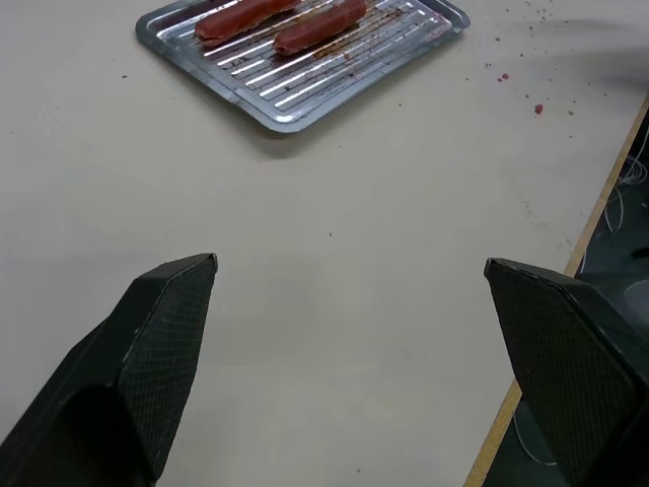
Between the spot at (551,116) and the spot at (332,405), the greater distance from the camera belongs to the spot at (551,116).
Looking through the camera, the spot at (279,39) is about 27 centimeters away.
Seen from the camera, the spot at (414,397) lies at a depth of 17 centimeters.
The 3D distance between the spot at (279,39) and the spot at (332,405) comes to 24 centimeters.
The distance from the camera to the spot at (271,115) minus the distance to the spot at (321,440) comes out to 9 centimeters.
